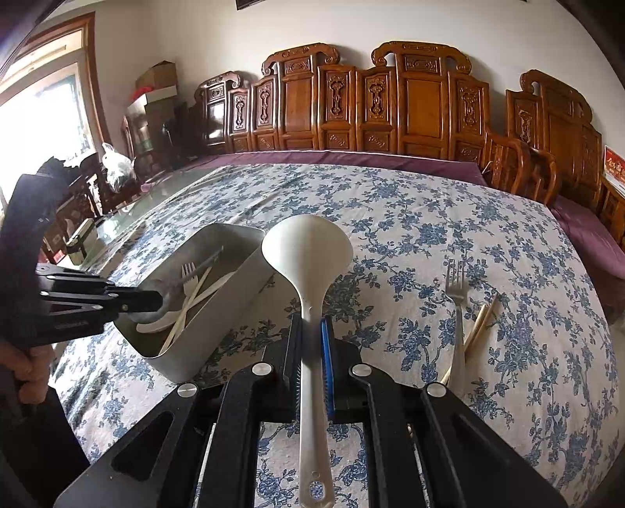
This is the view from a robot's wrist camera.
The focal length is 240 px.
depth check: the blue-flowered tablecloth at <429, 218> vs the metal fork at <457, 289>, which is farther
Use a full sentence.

Comparing how far the blue-flowered tablecloth at <429, 218> and the metal fork at <457, 289> are from the camera, the farther is the blue-flowered tablecloth.

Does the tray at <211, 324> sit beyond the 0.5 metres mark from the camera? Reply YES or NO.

NO

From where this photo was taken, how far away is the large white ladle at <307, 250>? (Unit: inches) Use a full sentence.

Looking through the camera, the large white ladle at <307, 250> is about 5.3 inches away.

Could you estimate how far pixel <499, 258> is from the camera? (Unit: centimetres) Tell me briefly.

In camera coordinates, pixel <499, 258> has a depth of 28.4 centimetres.

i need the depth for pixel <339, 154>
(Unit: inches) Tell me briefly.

Pixel <339, 154> sits 43.6 inches from the camera.

